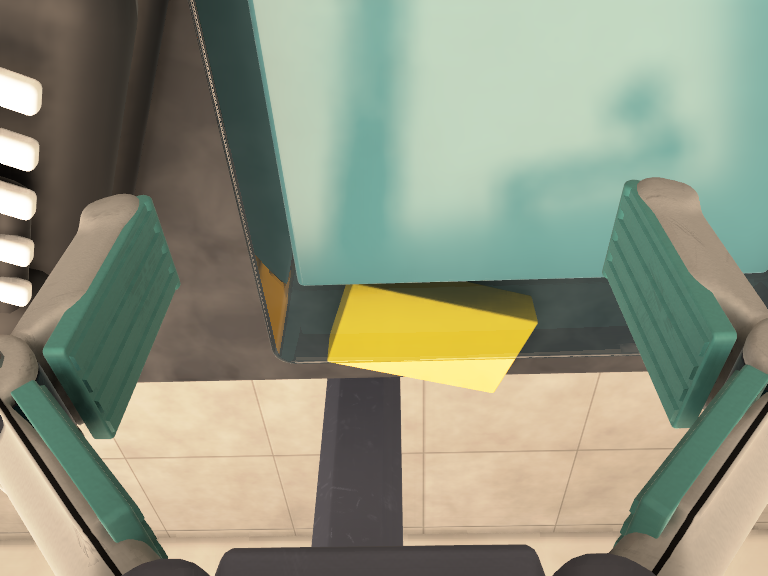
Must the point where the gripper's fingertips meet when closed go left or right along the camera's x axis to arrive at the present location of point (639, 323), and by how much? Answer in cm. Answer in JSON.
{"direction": "right", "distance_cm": 4.9}

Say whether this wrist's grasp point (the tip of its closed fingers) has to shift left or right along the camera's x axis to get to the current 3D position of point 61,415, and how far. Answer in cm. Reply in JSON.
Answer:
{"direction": "left", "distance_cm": 4.6}

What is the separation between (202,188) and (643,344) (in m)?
0.322

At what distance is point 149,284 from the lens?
0.128m

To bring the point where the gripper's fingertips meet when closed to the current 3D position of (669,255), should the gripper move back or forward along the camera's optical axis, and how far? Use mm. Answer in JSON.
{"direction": "back", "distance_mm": 28}

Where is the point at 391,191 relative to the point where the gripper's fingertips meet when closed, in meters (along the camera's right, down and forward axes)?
(0.003, -0.040, 0.199)

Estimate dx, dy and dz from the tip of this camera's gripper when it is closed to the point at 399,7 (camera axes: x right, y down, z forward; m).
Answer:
(0.006, -0.110, 0.136)

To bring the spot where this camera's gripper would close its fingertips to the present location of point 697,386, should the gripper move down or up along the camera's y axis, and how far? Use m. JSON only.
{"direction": "down", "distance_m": 0.028}

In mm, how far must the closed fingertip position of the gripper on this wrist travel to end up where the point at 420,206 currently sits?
209

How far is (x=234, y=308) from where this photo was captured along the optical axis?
1.495 ft

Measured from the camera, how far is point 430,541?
2160mm

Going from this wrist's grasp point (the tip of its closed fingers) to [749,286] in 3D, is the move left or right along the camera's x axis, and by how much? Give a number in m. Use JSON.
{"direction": "right", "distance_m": 0.059}

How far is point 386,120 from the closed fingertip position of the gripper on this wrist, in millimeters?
186

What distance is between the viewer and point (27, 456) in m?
0.086

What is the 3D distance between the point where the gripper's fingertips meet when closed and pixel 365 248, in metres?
0.226

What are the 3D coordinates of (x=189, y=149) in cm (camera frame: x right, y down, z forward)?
(-11.5, -8.2, 36.9)

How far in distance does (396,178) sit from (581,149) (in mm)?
96

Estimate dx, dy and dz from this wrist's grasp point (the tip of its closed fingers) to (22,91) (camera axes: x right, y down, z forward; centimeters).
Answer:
(-13.1, -5.9, 8.9)

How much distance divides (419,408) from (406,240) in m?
1.396

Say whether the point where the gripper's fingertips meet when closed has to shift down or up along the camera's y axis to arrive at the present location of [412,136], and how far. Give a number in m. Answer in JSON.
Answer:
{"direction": "up", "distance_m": 0.064}
